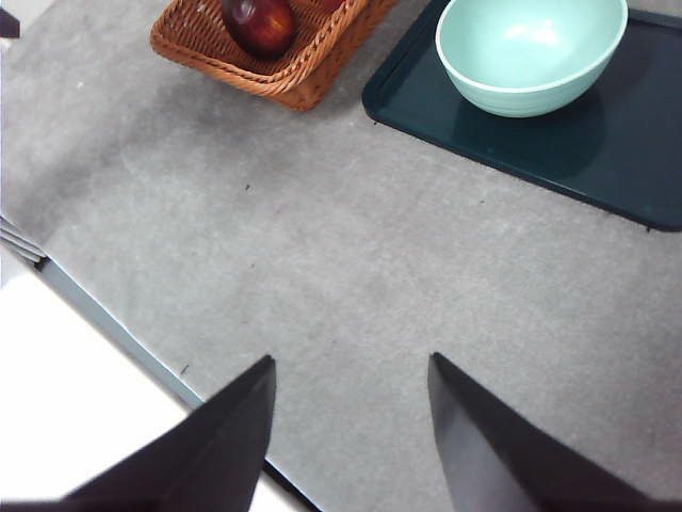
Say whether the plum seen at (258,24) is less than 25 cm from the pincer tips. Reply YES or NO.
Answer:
NO.
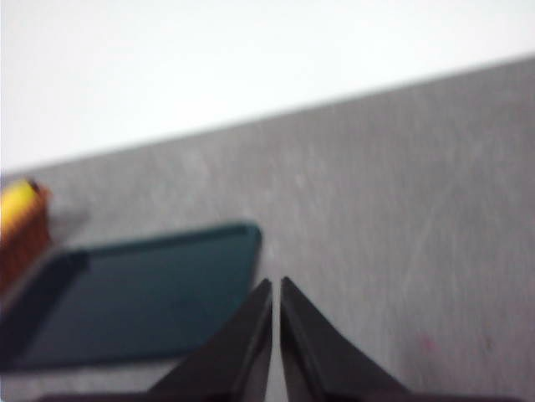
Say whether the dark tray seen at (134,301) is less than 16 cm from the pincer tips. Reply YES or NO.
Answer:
NO.
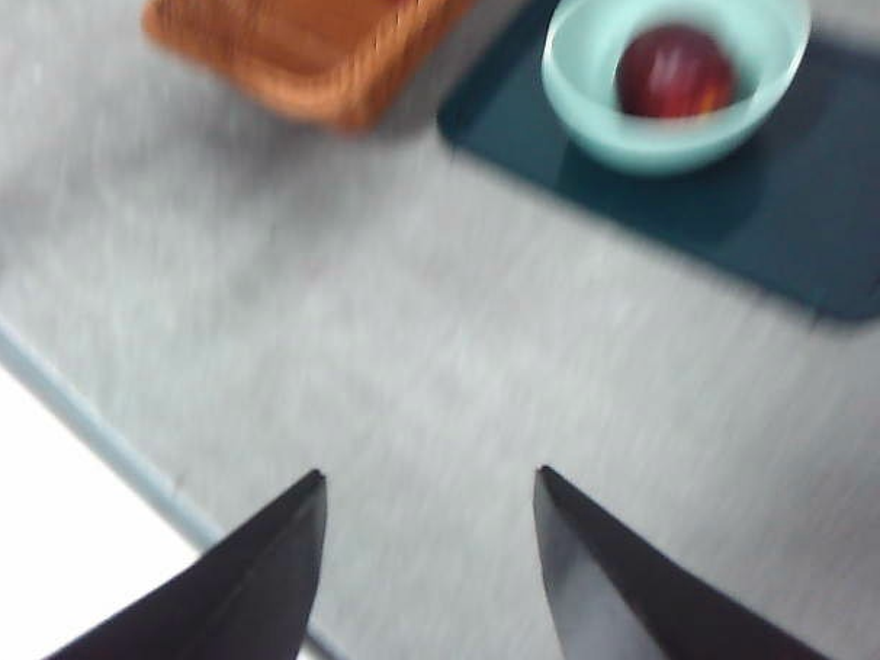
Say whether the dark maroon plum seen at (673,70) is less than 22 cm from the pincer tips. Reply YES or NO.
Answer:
NO.
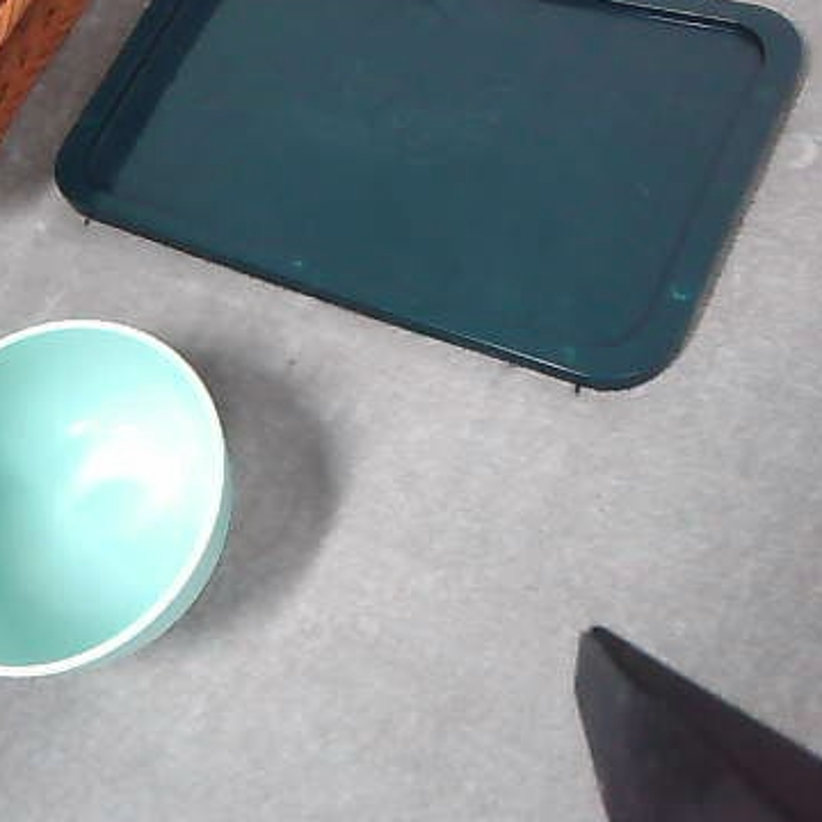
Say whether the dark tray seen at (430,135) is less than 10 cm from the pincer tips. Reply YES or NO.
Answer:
NO.
